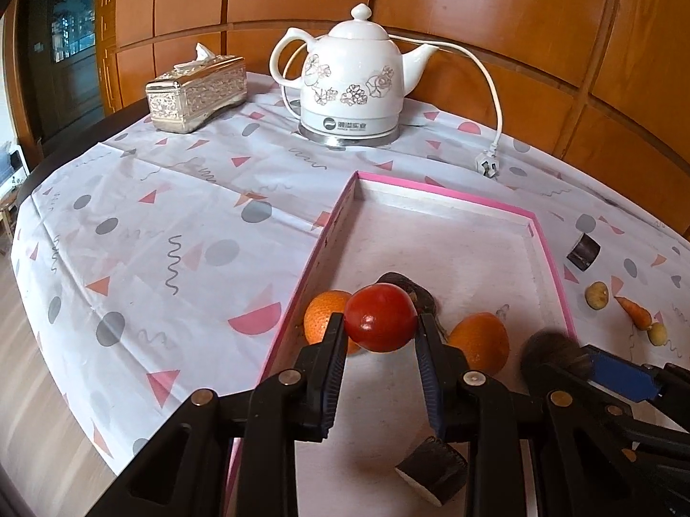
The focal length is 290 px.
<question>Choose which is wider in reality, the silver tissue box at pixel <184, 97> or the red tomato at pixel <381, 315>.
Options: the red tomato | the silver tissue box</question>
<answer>the silver tissue box</answer>
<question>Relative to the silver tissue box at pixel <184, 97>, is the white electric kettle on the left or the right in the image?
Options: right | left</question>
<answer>right</answer>
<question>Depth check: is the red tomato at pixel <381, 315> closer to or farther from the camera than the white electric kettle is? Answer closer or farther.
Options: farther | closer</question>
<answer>closer</answer>
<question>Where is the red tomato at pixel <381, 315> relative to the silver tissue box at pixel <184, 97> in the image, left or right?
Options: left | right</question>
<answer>right</answer>
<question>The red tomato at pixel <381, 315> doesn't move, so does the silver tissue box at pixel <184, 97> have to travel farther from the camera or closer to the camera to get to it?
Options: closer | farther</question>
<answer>closer</answer>
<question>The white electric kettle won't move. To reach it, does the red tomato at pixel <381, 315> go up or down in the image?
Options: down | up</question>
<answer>up</answer>
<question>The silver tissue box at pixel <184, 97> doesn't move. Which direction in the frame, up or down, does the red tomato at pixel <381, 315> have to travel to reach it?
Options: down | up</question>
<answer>up</answer>
